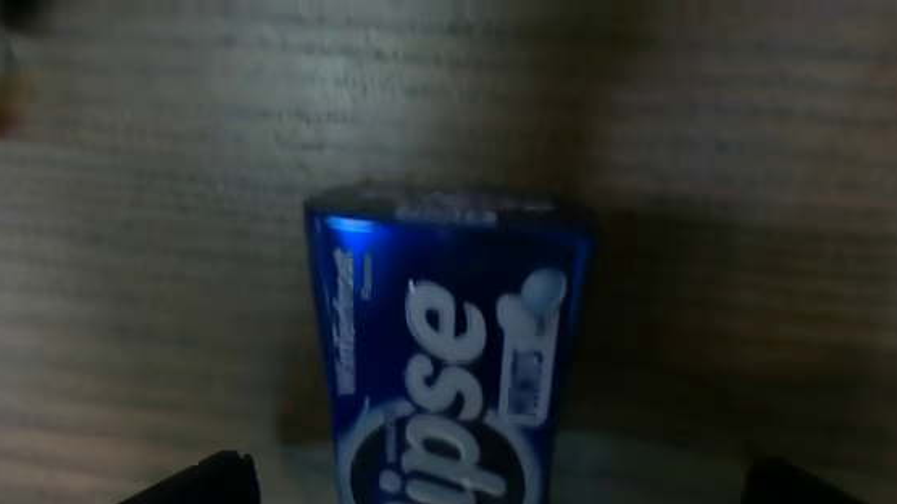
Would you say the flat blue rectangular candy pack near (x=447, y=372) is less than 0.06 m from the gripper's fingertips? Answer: yes
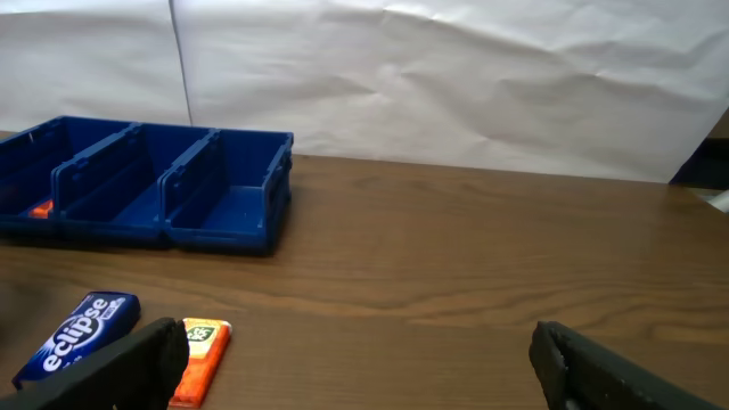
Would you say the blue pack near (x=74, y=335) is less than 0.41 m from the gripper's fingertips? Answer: yes
